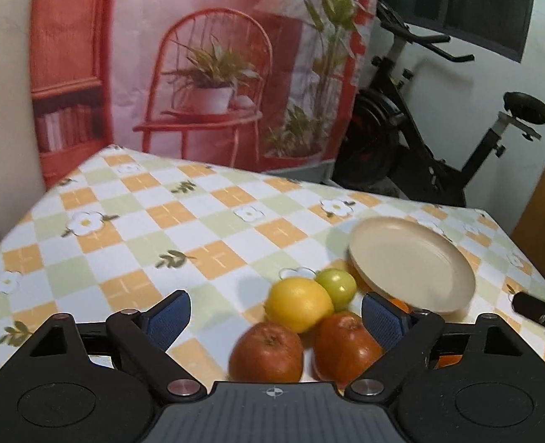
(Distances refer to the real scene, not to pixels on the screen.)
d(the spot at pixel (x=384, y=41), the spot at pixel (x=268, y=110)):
29.3 inches
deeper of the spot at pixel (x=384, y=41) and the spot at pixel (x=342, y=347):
the spot at pixel (x=384, y=41)
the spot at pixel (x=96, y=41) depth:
22.4 inches
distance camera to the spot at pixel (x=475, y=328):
3.1 inches
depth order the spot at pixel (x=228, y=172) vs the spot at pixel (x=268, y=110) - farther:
the spot at pixel (x=268, y=110)
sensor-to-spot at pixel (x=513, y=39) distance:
37.8 inches
